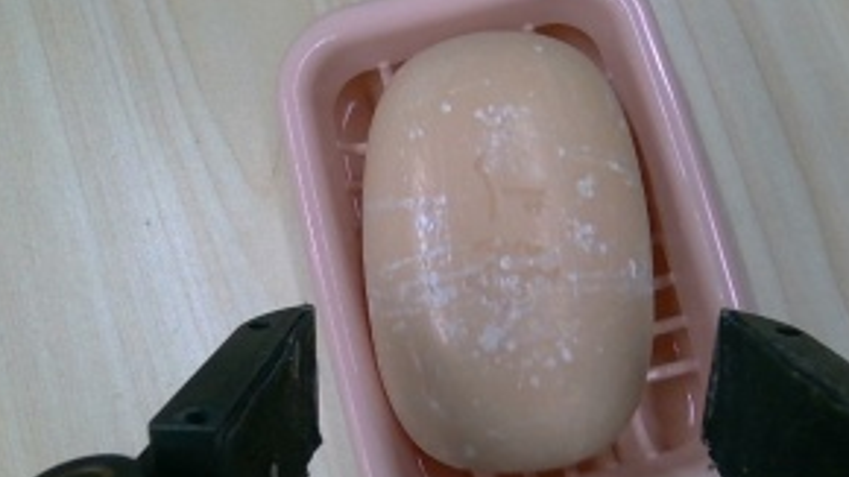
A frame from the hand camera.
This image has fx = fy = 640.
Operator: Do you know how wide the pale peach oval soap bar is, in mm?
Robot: About 57 mm
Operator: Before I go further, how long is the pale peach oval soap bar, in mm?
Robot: About 89 mm
